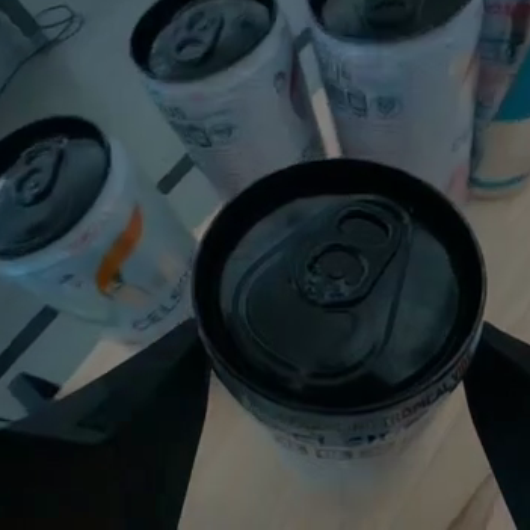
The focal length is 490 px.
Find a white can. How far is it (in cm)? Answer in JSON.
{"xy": [399, 77], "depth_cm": 15.3}
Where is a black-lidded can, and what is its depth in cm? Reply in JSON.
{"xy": [338, 271], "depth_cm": 8.8}
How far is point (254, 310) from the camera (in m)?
0.089
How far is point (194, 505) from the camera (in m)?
0.247
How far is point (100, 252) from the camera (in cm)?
14.8
